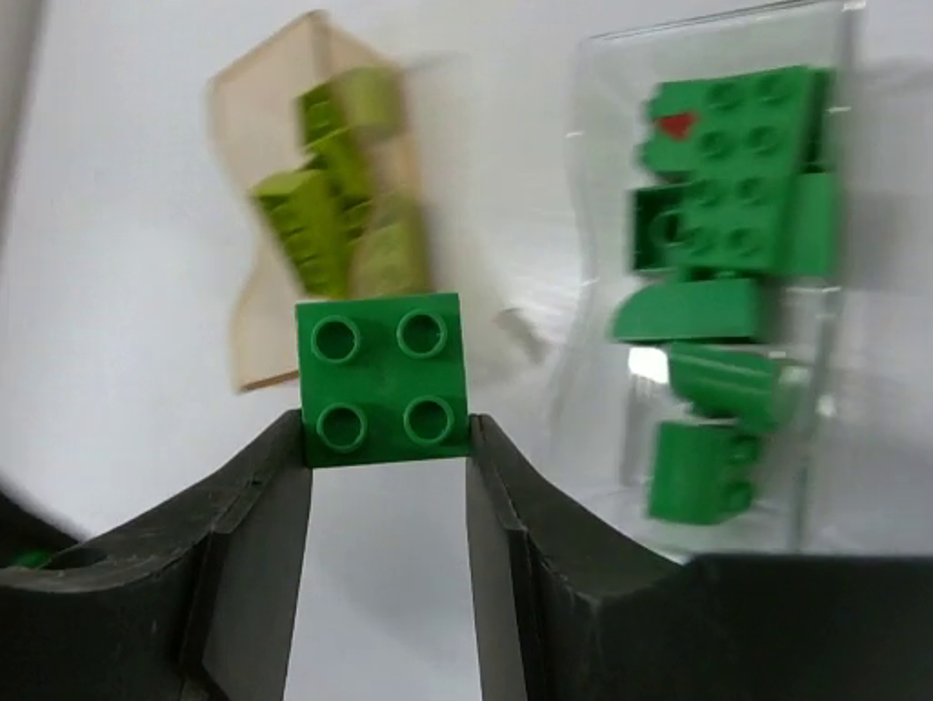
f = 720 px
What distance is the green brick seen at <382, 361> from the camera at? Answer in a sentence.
From the lens, the green brick seen at <382, 361> is about 14.3 cm away.
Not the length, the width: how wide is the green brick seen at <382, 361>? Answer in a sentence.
To fit around the green brick seen at <382, 361>, the fingers should spread 3.3 cm.
